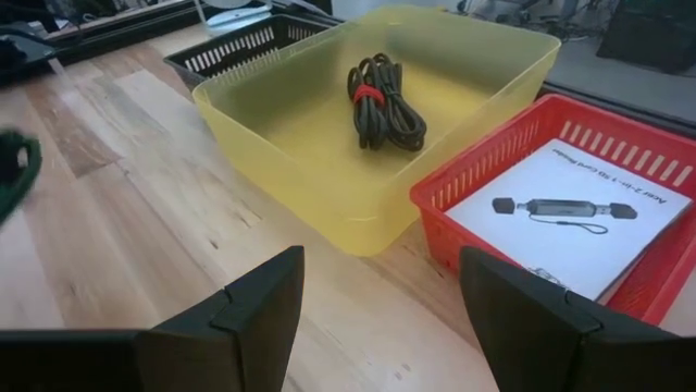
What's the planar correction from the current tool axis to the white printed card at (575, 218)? To center the white printed card at (575, 218) on the tool axis, the gripper moves 0.116 metres to the right and 0.024 metres down.
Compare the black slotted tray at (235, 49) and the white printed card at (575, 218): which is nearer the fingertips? Go with the white printed card.
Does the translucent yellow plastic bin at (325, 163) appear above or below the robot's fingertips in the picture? The translucent yellow plastic bin at (325, 163) appears above the robot's fingertips in the picture.
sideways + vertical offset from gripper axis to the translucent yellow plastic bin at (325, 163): Move the gripper 0.031 metres to the left and 0.023 metres down.
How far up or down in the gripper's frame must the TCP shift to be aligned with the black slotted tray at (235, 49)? The TCP, moving up or down in the end effector's frame to center on the black slotted tray at (235, 49), needs to go 0.073 metres up.
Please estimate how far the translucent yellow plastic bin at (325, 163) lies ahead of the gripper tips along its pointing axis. Around 0.196 metres to go.
